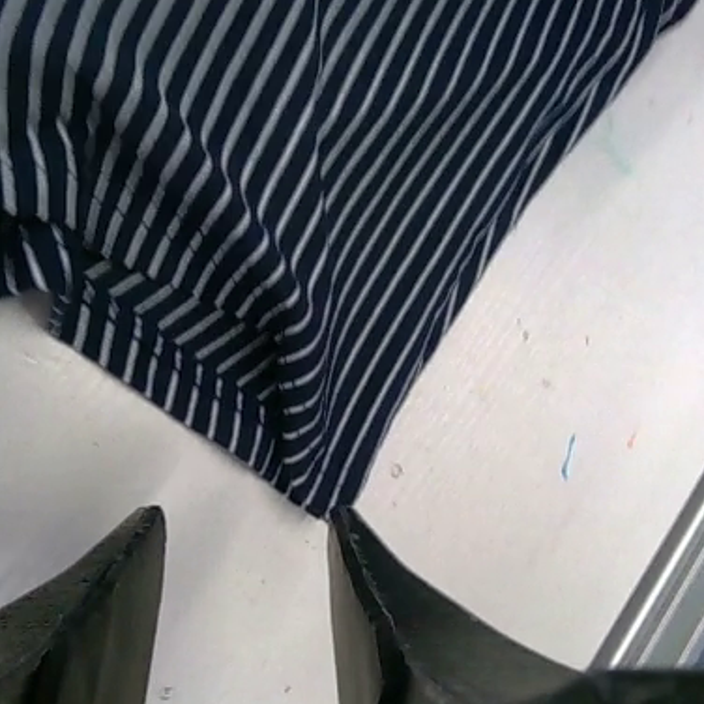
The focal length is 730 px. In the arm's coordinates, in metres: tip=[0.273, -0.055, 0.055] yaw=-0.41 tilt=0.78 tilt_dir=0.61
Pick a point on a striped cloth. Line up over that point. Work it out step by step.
Striped cloth: at (259, 158)
Spot straight below the gripper: (172, 462)
Gap right in the image ≈ 0.021 m
Gap up in the image ≈ 0.075 m
Image right, in the arm's axes = (cos(yaw), sin(yaw)) = (cos(-0.41), sin(-0.41)) = (0.917, -0.399)
Image up, in the arm's axes = (-sin(yaw), cos(yaw)) = (0.399, 0.917)
Move = gap right × image right + gap up × image up = 0.021 × (0.917, -0.399) + 0.075 × (0.399, 0.917) = (0.049, 0.060) m
Target = tip + move = (0.273, -0.055) + (0.049, 0.060) = (0.322, 0.005) m
Length of the move = √(0.049² + 0.060²) = 0.077 m
Lined up before the move (within 0.02 m)? 0.077 ≥ 0.02, so no
